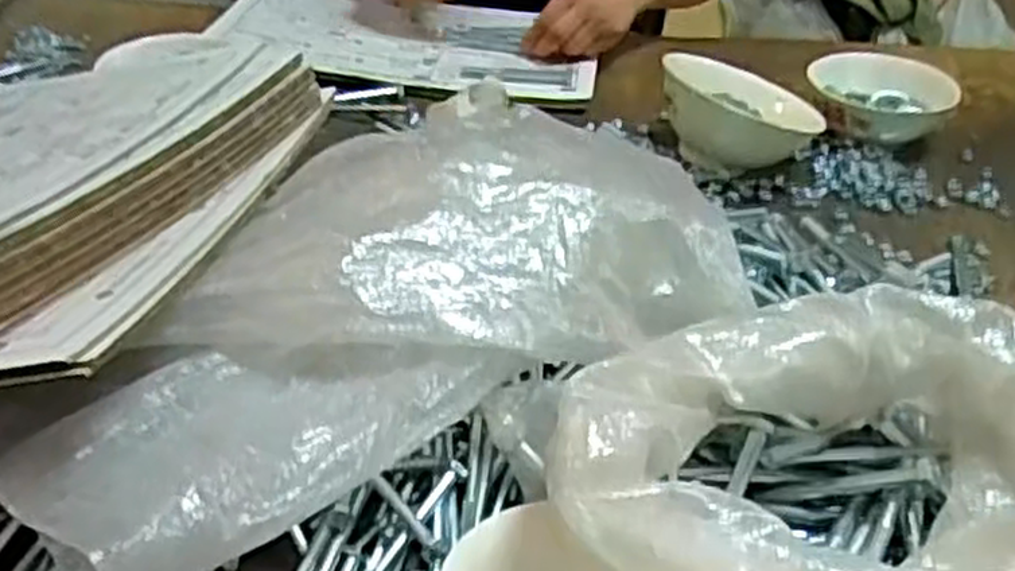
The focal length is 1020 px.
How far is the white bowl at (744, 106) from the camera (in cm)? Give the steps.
Edges: (661, 64), (826, 125)
True size: about 15.5 cm
Apparent size = sqrt((826 - 661)^2 + (125 - 64)^2) = 176 px
Distance = focal length * true size / apparent size = 1020 * 15.5 / 176 = 89.8 cm
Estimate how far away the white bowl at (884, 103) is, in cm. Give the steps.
Edges: (805, 75), (959, 105)
True size: about 14.7 cm
Apparent size = sqrt((959 - 805)^2 + (105 - 75)^2) = 157 px
Distance = focal length * true size / apparent size = 1020 * 14.7 / 157 = 95.5 cm
